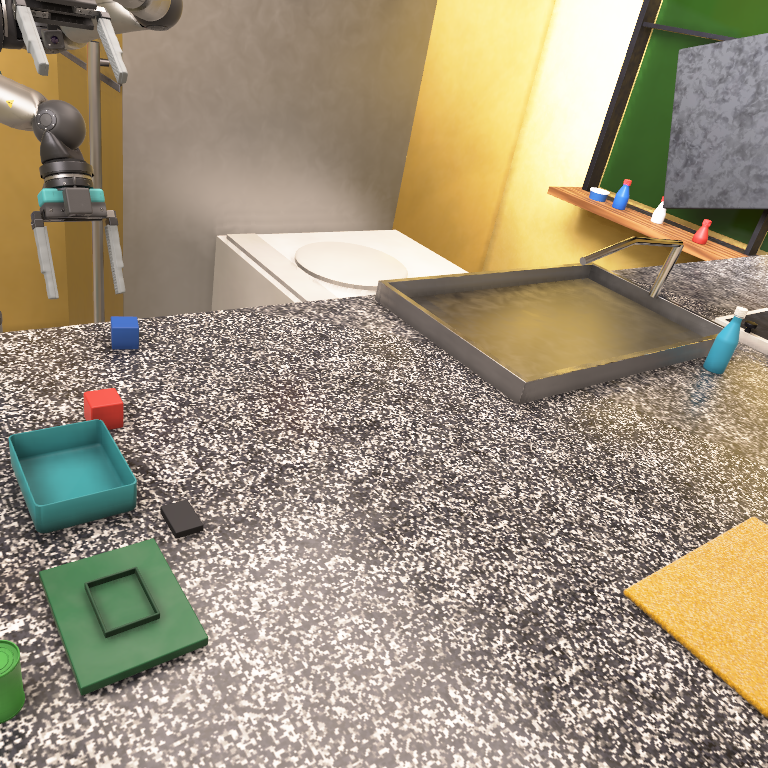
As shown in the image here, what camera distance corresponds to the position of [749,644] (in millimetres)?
940

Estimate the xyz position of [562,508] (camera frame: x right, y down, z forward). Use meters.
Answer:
(0.303, 0.211, 1.148)

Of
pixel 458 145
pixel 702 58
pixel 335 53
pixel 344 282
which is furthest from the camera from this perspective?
pixel 458 145

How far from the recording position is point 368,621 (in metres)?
0.864

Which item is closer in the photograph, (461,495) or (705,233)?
(461,495)

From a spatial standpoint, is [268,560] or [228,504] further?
[228,504]

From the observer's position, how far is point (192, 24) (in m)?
1.875

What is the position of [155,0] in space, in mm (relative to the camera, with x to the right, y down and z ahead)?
(-364, -611, 1077)

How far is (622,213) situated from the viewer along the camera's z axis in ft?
11.405

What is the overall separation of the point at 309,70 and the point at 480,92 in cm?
207.4

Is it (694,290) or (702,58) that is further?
(702,58)

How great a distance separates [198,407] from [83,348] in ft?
0.952

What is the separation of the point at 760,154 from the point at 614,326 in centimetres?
163.1

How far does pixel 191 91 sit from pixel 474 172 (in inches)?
100.57

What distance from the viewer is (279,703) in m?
0.743

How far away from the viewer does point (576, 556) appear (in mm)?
1048

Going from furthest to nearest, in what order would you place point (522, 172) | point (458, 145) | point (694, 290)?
1. point (522, 172)
2. point (458, 145)
3. point (694, 290)

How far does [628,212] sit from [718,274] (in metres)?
0.976

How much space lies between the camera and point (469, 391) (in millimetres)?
1447

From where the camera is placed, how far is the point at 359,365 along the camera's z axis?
1455 mm

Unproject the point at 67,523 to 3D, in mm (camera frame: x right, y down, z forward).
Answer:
(-420, 185, 898)

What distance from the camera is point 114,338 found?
130.8cm

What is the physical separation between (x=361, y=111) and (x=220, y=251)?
0.699 metres
